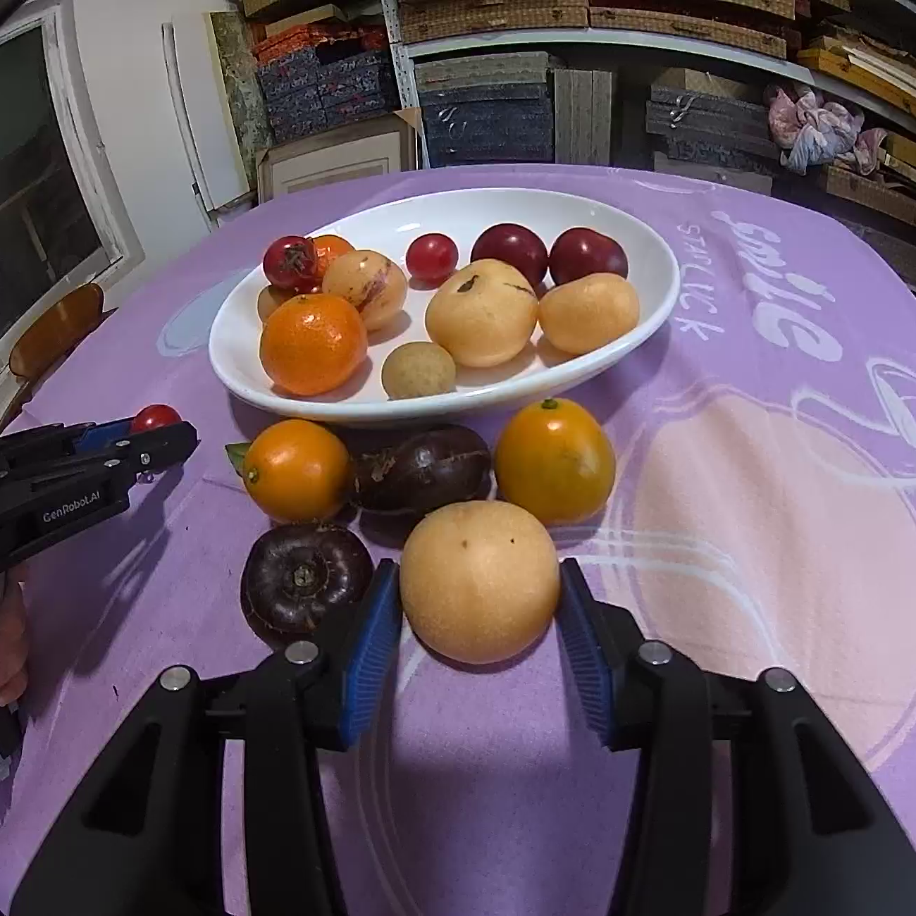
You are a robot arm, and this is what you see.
Q: Keeping the pale yellow round fruit at (480, 573) where it is, which way must the red tomato at (289, 258) be moved to reach it, right or left?
A: right
Q: Quick one: the pale yellow round fruit at (480, 573) narrower than 2 cm? Yes or no?
A: no
Q: How do I get the pale yellow round fruit at (480, 573) to the location of the white plate at (461, 214)? Answer in camera directions: left/right, up/down, forward/back.
A: 1.2 cm left, 21.7 cm up, 18.9 cm forward
